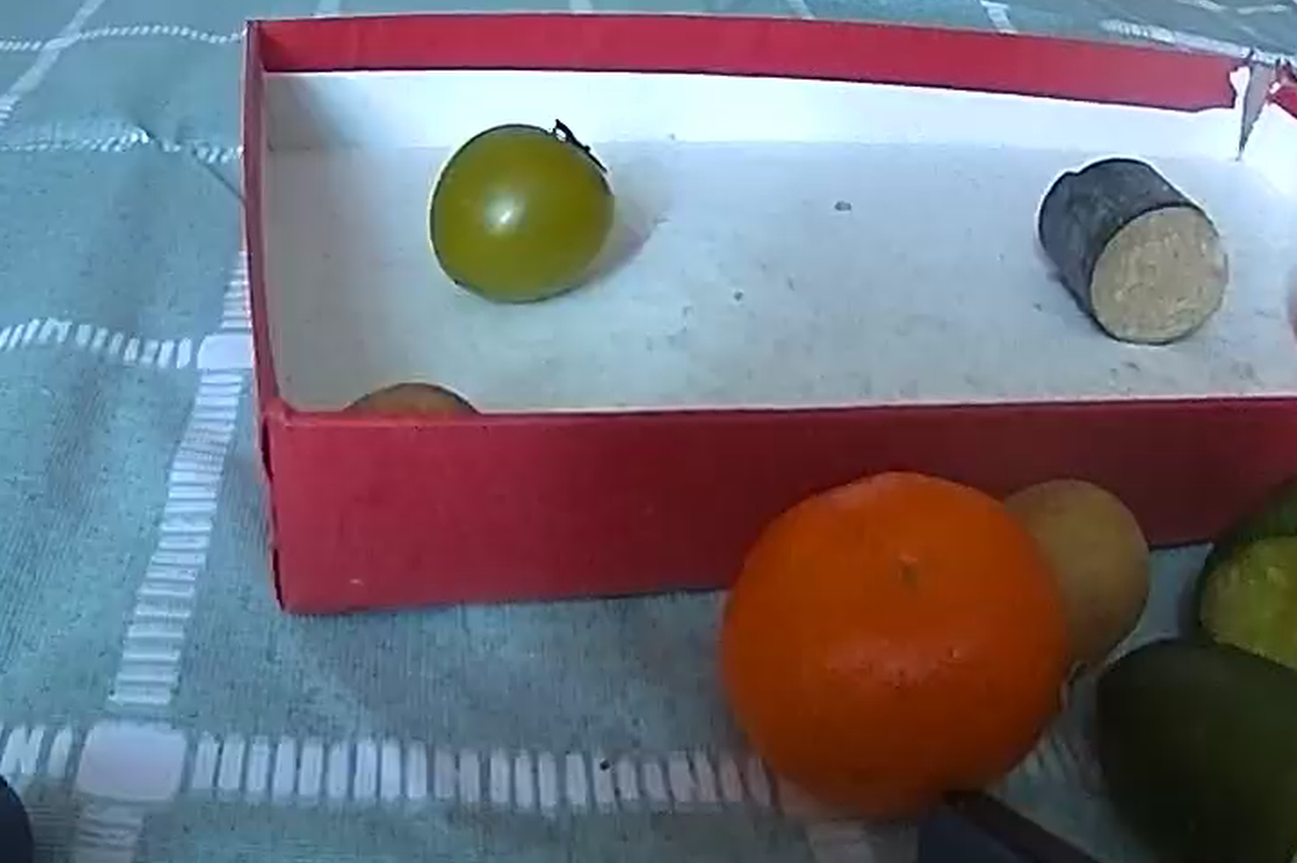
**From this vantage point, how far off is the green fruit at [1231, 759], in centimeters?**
Around 14.2 centimeters.

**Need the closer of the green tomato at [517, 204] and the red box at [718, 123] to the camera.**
The green tomato.

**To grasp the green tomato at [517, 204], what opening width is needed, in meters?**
Around 0.035 meters.

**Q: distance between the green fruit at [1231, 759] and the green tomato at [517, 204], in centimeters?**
Around 16.0 centimeters.

